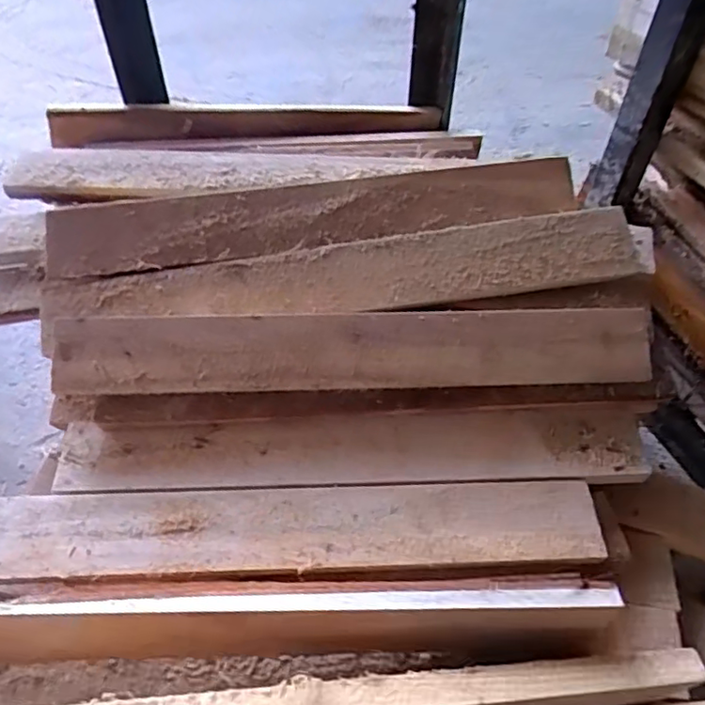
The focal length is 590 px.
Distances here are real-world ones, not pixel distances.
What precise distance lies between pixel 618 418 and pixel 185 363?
37.2 centimetres

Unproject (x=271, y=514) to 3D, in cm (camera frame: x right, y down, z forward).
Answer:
(-6.4, 12.7, 46.1)

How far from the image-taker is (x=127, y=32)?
0.66m

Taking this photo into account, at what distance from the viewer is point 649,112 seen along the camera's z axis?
21.65 inches

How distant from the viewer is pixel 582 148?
1435mm

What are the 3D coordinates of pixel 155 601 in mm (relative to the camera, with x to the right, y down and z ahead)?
(-115, 145, 344)

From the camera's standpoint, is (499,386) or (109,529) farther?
(499,386)

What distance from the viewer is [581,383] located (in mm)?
508

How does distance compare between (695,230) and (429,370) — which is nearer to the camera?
(429,370)

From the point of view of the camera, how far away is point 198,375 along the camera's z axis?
477 mm

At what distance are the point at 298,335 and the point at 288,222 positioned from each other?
0.11m

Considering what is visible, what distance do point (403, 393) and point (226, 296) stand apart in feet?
0.57

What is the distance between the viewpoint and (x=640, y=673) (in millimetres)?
374

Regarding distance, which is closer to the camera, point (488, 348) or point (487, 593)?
point (487, 593)

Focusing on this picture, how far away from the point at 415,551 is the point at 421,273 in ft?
0.75

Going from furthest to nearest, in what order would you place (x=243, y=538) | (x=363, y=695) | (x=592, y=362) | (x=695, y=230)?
(x=695, y=230) > (x=592, y=362) > (x=243, y=538) > (x=363, y=695)

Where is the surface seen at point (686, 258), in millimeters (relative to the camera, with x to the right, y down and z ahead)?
(343, -97, 603)

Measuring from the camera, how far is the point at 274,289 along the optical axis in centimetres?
51.0

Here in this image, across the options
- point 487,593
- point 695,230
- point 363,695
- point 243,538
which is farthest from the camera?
point 695,230

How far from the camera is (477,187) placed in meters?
0.54

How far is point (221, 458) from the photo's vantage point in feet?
1.60

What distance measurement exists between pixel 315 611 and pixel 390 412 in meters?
0.19

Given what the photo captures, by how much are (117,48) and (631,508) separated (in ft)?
2.38
